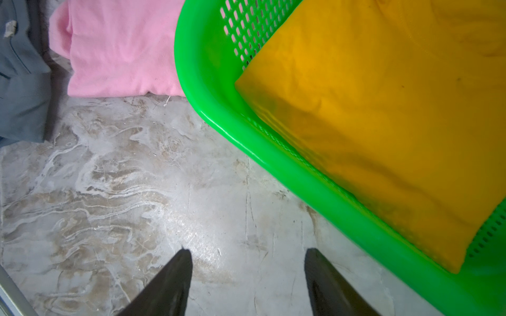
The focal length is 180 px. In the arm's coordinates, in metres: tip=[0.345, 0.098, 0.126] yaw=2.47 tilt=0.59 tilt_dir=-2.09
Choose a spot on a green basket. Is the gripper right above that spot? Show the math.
Green basket: at (224, 31)
Spot straight below the gripper: (260, 216)
Error right in the picture ≈ -0.026 m
Error up in the picture ≈ 0.153 m
Picture right, in the arm's axes = (cos(yaw), sin(yaw)) = (cos(2.47), sin(2.47)) = (-0.783, 0.622)
Picture up, in the arm's axes = (-sin(yaw), cos(yaw)) = (-0.622, -0.783)
Move = error right · picture right + error up · picture up = -0.026 · (-0.783, 0.622) + 0.153 · (-0.622, -0.783) = (-0.075, -0.136) m
New position = tip + move = (0.345, 0.098) + (-0.075, -0.136) = (0.270, -0.038) m
Distance to move = √((-0.075)² + (-0.136)²) = 0.155 m
Lined up (within 0.02 m)? 0.155 ≥ 0.02, so no
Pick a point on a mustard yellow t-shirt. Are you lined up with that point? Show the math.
Mustard yellow t-shirt: at (375, 81)
Spot straight below the gripper: (260, 216)
Error right in the picture ≈ 0.114 m
Error up in the picture ≈ 0.129 m
Picture right, in the arm's axes = (cos(yaw), sin(yaw)) = (cos(2.47), sin(2.47)) = (-0.783, 0.622)
Picture up, in the arm's axes = (-sin(yaw), cos(yaw)) = (-0.622, -0.783)
Move = error right · picture right + error up · picture up = 0.114 · (-0.783, 0.622) + 0.129 · (-0.622, -0.783) = (-0.170, -0.030) m
New position = tip + move = (0.345, 0.098) + (-0.170, -0.030) = (0.175, 0.068) m
Distance to move = √((-0.170)² + (-0.030)²) = 0.173 m
Lined up (within 0.02 m)? 0.173 ≥ 0.02, so no
